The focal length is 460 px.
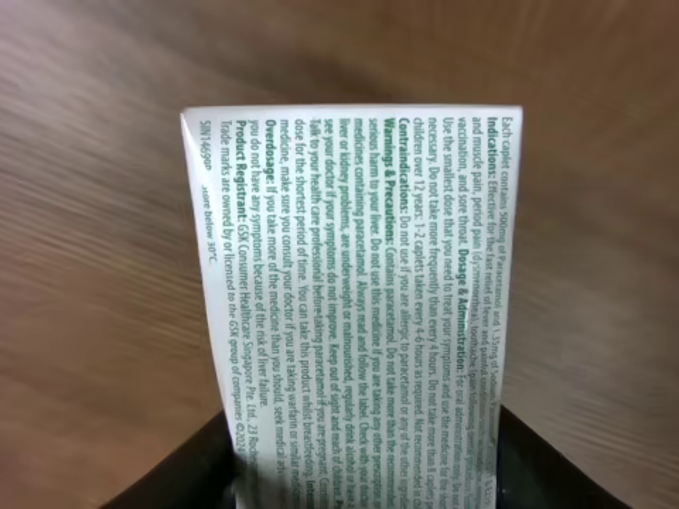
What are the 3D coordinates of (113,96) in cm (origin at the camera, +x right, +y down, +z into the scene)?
(-5.9, -4.1, 12.4)

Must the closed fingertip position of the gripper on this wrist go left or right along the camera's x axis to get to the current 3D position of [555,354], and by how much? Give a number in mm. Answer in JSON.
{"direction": "right", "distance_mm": 56}

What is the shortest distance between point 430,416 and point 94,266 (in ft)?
0.335

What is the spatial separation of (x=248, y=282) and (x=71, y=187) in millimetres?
83

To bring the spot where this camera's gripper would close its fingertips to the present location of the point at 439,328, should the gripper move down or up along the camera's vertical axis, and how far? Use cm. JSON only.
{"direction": "up", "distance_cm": 2.3}

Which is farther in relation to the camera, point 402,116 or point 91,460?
point 91,460

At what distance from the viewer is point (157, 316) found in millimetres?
133

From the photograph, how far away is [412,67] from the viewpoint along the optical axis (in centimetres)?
12.0

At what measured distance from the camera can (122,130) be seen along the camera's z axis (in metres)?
0.126

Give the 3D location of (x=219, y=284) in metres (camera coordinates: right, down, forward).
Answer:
(-0.018, 0.005, 0.073)

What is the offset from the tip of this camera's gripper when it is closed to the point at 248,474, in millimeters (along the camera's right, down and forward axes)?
(-23, 3, -15)

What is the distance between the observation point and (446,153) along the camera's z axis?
67 millimetres

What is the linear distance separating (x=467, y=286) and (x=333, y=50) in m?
0.079

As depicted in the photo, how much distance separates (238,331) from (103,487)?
0.103m

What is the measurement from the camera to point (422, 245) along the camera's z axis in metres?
0.070

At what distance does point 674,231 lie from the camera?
124 millimetres

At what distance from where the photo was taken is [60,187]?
128mm

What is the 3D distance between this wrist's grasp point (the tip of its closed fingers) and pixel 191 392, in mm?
65

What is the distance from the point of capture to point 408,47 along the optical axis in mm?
119

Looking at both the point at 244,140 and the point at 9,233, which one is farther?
the point at 9,233

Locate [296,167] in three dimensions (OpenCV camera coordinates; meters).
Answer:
(-0.006, -0.013, 0.069)

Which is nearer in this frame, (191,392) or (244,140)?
(244,140)

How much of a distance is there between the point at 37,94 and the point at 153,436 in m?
0.099

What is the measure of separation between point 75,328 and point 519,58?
0.469ft

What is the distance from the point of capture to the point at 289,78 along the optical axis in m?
0.122
